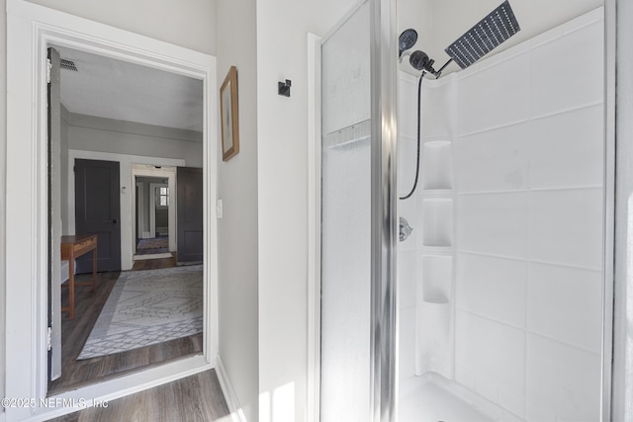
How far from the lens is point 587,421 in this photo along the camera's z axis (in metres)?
1.11

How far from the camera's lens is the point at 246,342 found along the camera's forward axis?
3.94 ft

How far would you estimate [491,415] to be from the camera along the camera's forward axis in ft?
4.70

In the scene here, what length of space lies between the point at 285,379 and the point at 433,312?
1.07 meters

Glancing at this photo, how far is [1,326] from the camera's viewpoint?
1304 mm

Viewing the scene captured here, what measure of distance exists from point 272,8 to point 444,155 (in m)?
1.30

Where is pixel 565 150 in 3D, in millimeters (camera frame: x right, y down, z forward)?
(1141, -277, 1188)

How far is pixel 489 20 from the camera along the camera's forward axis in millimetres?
1100

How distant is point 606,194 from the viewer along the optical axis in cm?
59

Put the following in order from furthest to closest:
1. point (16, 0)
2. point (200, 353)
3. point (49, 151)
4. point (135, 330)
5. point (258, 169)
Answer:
point (135, 330) → point (200, 353) → point (49, 151) → point (16, 0) → point (258, 169)

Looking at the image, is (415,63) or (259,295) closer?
(259,295)

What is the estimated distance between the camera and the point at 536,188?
1.29 m

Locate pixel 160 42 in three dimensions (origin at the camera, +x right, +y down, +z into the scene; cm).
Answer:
(-99, -107, 165)

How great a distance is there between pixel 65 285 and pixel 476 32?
524 centimetres

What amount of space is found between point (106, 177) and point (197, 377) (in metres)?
4.29

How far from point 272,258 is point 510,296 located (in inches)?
50.8

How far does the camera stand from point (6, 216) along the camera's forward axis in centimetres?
132

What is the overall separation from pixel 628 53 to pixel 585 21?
2.92 feet

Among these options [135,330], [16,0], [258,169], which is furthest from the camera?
[135,330]

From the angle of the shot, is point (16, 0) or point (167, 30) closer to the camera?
point (16, 0)

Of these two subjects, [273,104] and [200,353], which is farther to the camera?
[200,353]

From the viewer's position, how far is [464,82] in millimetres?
1612

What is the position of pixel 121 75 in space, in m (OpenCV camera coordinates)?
(-2.23, -1.55, 2.96)
